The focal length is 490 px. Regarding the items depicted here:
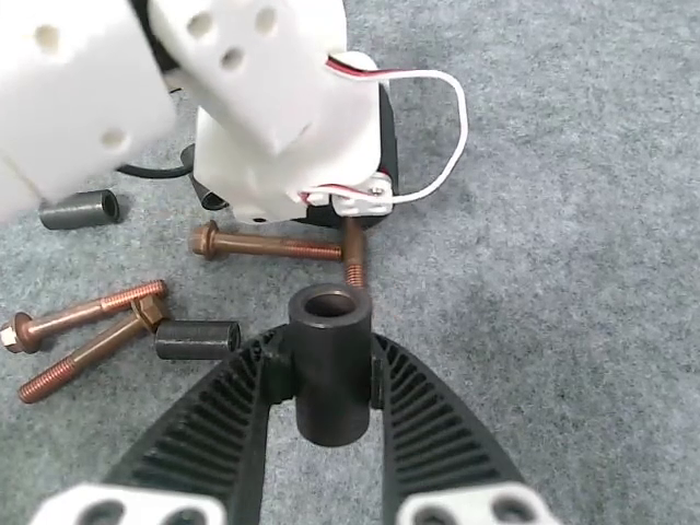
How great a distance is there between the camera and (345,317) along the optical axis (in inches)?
4.47

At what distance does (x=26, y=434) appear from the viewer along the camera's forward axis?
0.740 feet

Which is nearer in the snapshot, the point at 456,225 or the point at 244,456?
the point at 244,456

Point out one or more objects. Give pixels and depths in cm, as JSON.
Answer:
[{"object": "black sleeve", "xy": [329, 406], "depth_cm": 12.1}, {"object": "loose bolt", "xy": [268, 244], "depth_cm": 24.6}]

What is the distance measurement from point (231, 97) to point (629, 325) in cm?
20.7

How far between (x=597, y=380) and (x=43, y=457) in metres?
0.251

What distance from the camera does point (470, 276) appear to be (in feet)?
0.800

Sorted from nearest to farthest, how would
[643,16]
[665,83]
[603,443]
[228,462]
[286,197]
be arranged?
[228,462] → [286,197] → [603,443] → [665,83] → [643,16]

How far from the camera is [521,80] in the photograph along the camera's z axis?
0.290 m

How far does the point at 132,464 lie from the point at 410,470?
4.6cm

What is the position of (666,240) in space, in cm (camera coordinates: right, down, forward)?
(15.1, -1.1, 24.5)

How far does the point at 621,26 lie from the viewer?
0.303 metres

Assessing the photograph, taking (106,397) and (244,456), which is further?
(106,397)

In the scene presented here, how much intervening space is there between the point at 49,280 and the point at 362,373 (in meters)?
0.212

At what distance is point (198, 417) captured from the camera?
3.65 inches

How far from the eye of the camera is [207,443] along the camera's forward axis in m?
0.088

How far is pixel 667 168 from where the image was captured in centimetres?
26.1

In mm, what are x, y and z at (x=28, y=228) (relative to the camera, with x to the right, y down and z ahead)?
(-181, -19, 270)
